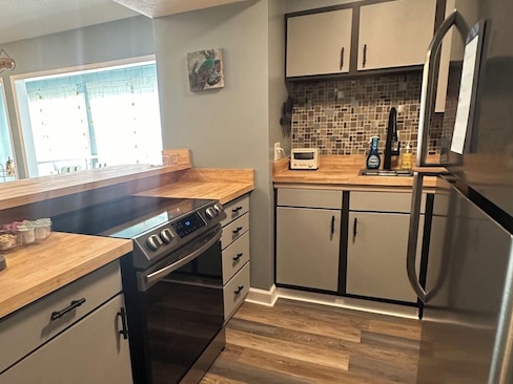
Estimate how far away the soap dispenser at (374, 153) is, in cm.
261.3
